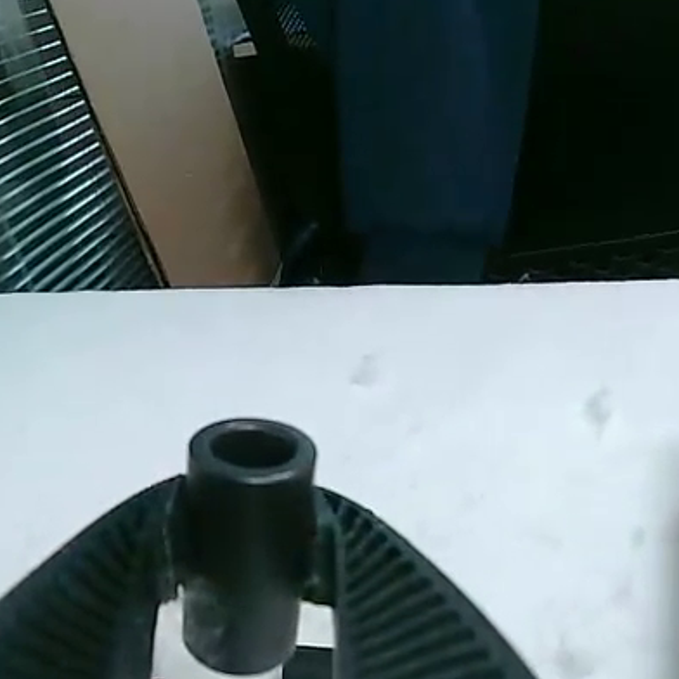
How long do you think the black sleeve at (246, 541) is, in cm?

4.3 centimetres or so.

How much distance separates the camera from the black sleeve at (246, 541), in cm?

11.9 centimetres from the camera.

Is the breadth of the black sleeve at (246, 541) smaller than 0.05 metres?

Yes.

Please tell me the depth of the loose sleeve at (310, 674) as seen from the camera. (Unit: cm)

It's roughly 22.2 centimetres from the lens.

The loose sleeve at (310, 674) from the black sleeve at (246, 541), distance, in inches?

Around 4.8 inches, point to point.

